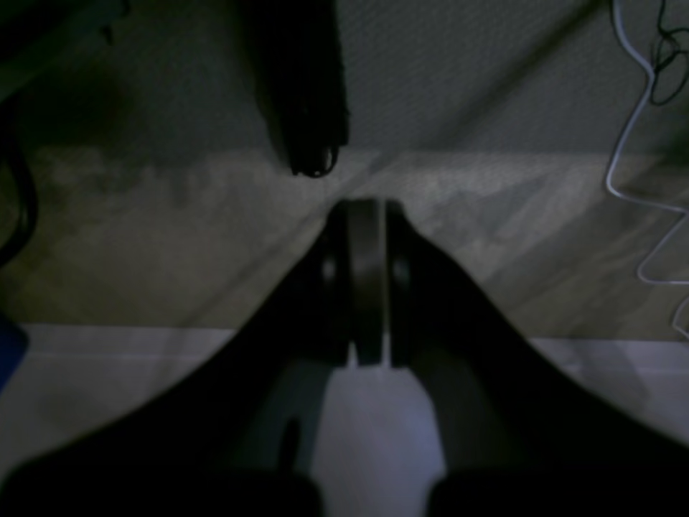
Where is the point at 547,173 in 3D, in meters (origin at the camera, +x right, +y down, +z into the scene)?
(0.403, -0.168, 0.743)

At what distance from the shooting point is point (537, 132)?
26.87 inches

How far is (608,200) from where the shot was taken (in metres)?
0.79

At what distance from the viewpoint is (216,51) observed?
2.072 ft

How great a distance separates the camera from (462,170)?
2.475 feet

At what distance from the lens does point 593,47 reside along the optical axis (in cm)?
57.1

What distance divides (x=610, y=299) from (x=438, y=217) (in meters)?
0.59

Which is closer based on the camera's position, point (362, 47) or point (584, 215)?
point (362, 47)

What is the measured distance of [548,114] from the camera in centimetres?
65.6

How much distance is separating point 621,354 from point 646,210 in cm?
56.5

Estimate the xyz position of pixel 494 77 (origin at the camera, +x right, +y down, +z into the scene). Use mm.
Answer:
(243, -294, 617)

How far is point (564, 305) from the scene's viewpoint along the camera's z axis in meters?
1.05

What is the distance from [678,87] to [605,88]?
0.12 meters

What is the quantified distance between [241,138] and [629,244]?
893 mm

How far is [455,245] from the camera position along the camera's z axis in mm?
904

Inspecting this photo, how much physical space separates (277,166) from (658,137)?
28.30 inches

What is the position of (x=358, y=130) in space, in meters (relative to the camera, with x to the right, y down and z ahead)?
(0.027, -0.231, 0.710)

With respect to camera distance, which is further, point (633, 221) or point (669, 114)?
point (633, 221)

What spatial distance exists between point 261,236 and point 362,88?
0.42m

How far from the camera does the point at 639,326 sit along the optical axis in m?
1.10

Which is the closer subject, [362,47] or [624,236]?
[362,47]
